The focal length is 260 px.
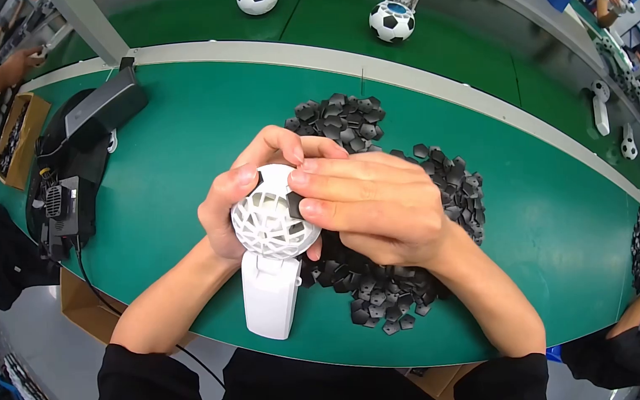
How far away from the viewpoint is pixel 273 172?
0.156 meters

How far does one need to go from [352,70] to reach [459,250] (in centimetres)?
25.0

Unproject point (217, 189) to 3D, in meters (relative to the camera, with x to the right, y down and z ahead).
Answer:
(-0.060, -0.006, 0.142)

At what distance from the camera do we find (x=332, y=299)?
0.855 feet

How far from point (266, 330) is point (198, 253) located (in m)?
0.099

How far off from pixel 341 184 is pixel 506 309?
0.205 meters

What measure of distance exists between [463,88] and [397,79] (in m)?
0.111

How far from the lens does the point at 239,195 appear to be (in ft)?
0.474

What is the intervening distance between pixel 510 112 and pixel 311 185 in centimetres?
36.9

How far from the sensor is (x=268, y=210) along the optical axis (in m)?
0.145

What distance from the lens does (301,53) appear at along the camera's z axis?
12.20 inches

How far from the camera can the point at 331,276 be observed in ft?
0.846

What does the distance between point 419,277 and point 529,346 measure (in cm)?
16.6

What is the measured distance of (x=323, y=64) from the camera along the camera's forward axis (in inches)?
11.79

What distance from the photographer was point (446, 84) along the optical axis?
31.3 centimetres

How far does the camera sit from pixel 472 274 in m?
0.188

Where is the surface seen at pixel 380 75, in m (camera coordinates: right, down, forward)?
(0.077, -0.164, 0.304)

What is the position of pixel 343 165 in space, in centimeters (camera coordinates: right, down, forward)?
(1.4, -2.2, 16.1)
